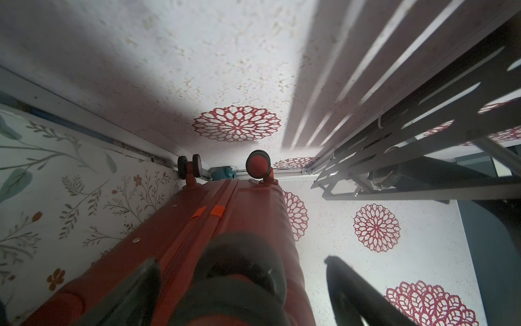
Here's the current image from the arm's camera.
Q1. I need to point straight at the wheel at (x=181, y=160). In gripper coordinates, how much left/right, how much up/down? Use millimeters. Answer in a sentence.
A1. Shift 150 mm to the left and 96 mm down.

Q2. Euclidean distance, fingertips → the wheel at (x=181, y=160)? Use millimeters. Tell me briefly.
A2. My estimate: 357 mm.

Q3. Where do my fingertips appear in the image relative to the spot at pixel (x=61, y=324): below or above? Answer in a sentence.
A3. The fingertips appear above the spot at pixel (x=61, y=324) in the image.

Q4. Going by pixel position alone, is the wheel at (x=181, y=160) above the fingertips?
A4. Yes.

